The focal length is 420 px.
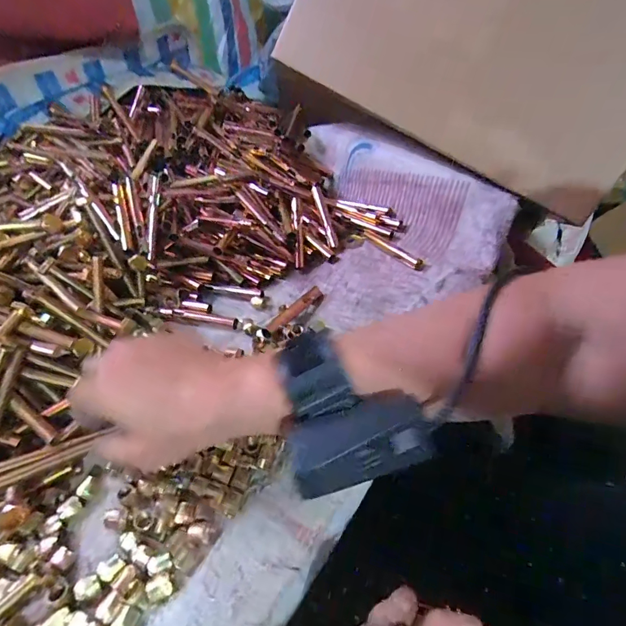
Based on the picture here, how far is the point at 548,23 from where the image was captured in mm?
269

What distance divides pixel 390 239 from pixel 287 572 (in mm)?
340

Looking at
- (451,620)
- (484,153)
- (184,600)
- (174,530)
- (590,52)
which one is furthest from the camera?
(484,153)

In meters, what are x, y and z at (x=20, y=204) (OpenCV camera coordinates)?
(-0.311, -0.116, 0.441)

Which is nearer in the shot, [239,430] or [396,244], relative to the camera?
[239,430]

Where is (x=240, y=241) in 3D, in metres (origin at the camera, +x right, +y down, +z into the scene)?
(-0.080, -0.079, 0.459)

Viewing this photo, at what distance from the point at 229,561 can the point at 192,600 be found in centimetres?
2.5

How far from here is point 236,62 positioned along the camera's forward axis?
78.3cm

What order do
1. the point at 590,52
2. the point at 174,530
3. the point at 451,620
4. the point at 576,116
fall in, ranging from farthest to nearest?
1. the point at 576,116
2. the point at 590,52
3. the point at 174,530
4. the point at 451,620

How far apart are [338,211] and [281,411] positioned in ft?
1.056

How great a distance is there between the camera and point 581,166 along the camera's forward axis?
0.432m

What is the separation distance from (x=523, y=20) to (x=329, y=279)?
0.264 m

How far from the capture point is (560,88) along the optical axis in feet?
1.118

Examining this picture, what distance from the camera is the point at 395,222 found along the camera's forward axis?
1.598 ft

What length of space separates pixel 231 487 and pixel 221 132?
1.450 feet

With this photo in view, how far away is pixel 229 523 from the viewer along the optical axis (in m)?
0.263

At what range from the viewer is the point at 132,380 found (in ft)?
0.802

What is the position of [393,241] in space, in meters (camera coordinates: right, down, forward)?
(0.090, -0.080, 0.470)

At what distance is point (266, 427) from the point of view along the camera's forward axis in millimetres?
242

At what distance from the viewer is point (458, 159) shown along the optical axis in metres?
0.459

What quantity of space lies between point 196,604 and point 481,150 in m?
0.453

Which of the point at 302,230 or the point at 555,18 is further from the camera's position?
the point at 302,230

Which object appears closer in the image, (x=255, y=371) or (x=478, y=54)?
(x=255, y=371)
